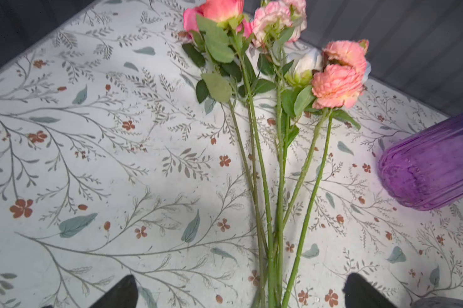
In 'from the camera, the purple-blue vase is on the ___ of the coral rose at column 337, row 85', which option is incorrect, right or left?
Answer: left
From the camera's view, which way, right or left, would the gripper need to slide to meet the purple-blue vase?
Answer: right
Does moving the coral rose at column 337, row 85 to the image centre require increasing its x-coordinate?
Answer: no
